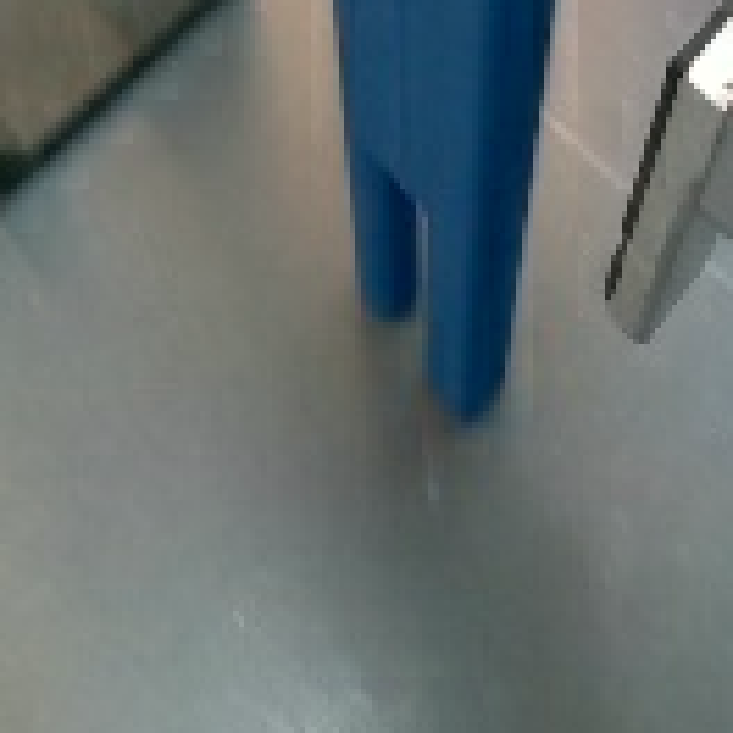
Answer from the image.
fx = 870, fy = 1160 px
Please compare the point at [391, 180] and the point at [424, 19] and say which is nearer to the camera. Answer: the point at [424, 19]
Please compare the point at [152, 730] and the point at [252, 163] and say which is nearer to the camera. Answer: the point at [152, 730]
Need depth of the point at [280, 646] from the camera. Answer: 0.18 metres
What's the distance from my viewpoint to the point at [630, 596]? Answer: 0.18 metres
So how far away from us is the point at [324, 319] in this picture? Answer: 0.20 metres
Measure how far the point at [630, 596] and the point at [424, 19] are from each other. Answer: 0.10 metres
